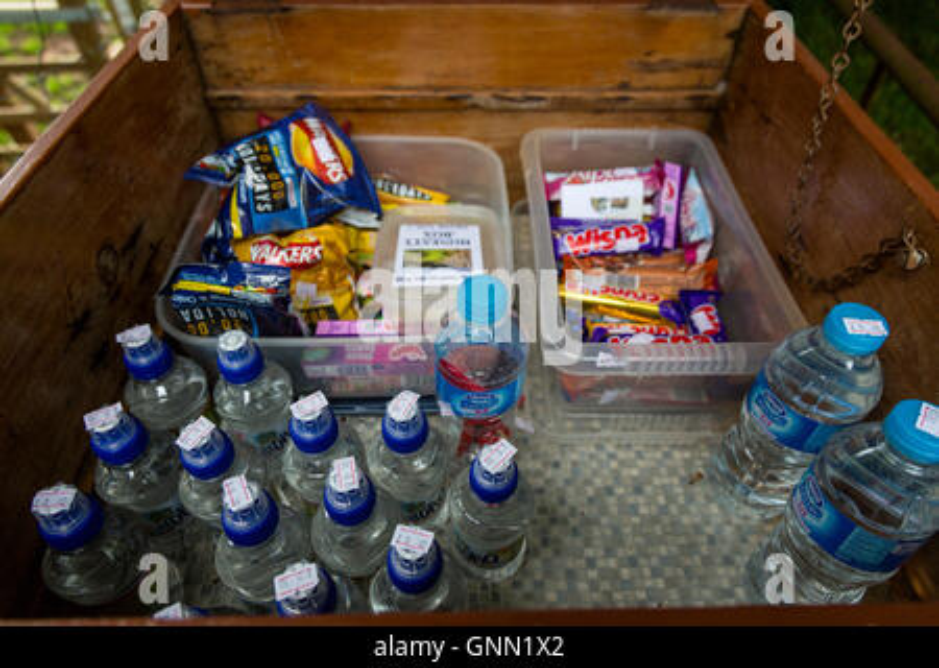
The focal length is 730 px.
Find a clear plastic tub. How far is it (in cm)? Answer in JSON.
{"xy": [353, 353], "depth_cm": 62.6}
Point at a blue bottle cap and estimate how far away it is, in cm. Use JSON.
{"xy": [67, 516], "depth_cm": 47.3}
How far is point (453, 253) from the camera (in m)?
0.737
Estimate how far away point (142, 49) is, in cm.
68.9
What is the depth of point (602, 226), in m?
0.774
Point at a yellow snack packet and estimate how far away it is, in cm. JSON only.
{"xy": [309, 270], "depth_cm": 69.6}
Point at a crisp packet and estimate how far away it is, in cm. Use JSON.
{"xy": [289, 176], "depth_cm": 72.8}
